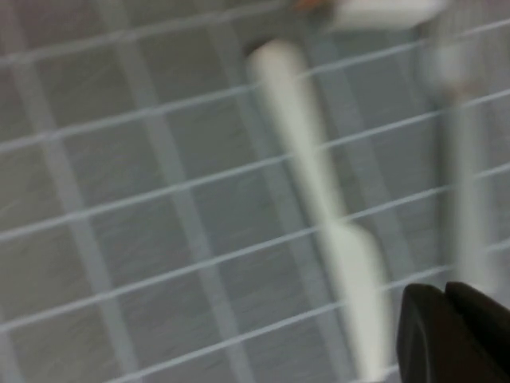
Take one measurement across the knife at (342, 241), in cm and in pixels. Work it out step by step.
Actual size ≈ 18.2 cm
Edge pixels: (272, 41), (387, 367)
Size in pixels = sqrt((387 - 272)^2 + (367 - 41)^2) = 346 px
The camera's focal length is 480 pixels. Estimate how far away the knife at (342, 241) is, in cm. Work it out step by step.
Distance = focal length * actual size / size in pixels = 480 * 18.2 / 346 = 25.2 cm
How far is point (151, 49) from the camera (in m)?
0.247
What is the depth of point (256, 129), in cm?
25.3
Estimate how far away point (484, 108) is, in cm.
28.4
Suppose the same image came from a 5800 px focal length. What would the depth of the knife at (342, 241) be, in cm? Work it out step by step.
Distance = focal length * actual size / size in pixels = 5800 * 18.2 / 346 = 305.1 cm
